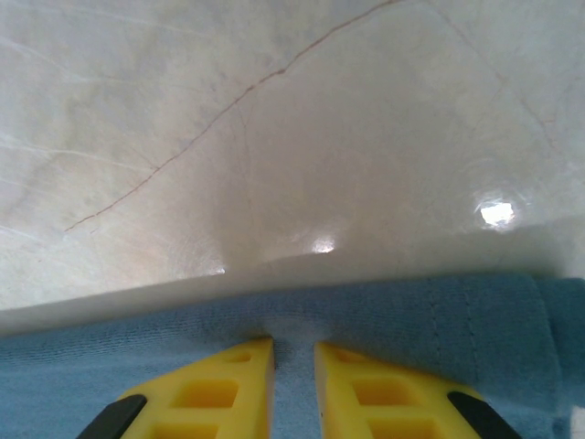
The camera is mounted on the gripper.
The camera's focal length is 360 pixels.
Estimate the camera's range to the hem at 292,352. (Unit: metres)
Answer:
About 0.084 metres
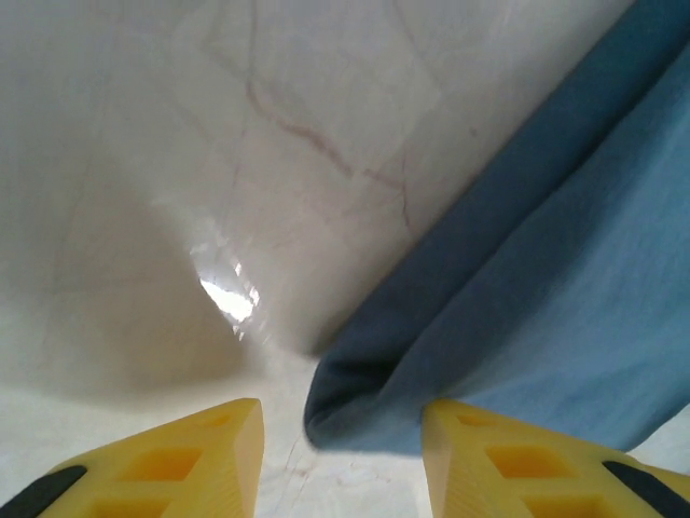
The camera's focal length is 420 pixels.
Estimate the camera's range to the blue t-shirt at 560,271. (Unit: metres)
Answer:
About 0.092 metres
